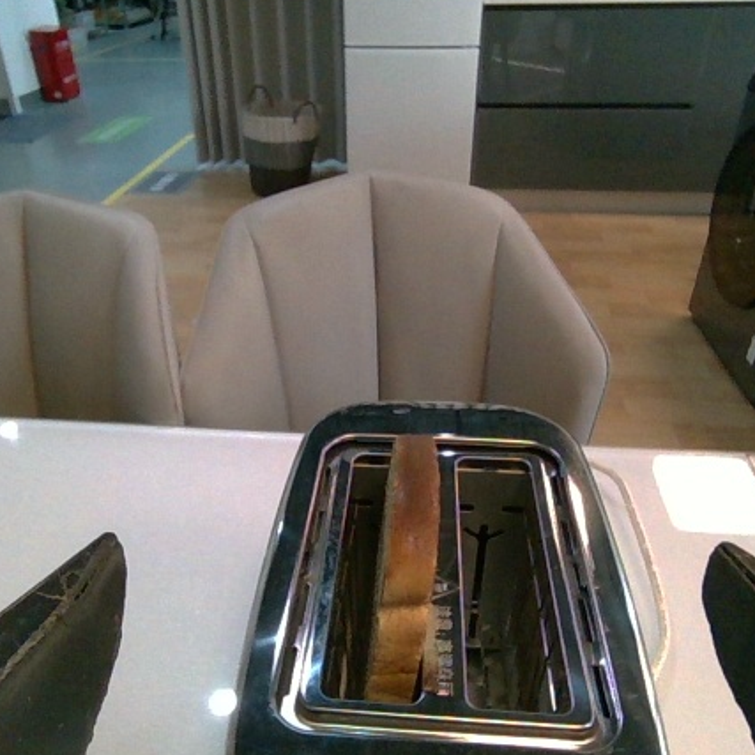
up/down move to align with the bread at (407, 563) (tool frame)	down 11.4 cm
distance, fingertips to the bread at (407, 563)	16.8 cm
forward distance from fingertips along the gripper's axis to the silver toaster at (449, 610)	12.6 cm
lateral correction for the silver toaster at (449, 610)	right
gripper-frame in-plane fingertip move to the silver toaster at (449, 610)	right 2.9 cm, down 14.2 cm
